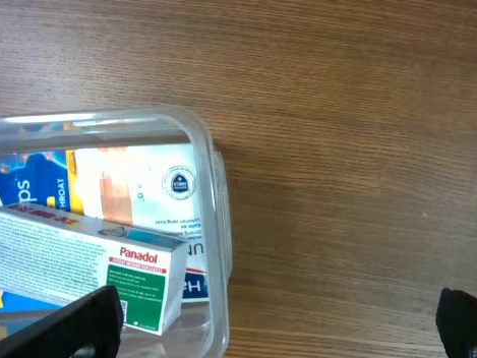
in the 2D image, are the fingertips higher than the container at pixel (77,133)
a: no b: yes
a
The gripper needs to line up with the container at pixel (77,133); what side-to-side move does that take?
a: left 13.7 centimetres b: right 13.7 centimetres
a
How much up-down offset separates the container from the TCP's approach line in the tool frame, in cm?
Up 1.1 centimetres.
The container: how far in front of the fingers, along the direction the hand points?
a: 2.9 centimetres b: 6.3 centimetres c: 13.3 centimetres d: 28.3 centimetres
c
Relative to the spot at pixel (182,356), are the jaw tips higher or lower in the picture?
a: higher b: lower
a
